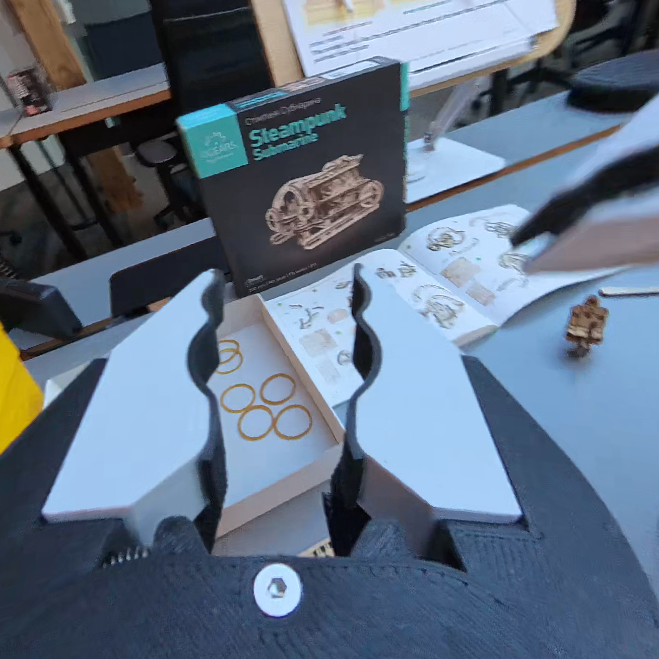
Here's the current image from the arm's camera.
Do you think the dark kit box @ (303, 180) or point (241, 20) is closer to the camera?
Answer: the dark kit box @ (303, 180)
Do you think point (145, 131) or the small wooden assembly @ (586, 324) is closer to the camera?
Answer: the small wooden assembly @ (586, 324)
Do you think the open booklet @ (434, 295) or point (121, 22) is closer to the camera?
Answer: the open booklet @ (434, 295)
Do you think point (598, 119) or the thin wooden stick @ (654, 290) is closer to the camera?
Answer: the thin wooden stick @ (654, 290)
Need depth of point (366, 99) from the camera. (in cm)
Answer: 33.5 cm
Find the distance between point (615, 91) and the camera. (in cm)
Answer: 59.2 cm
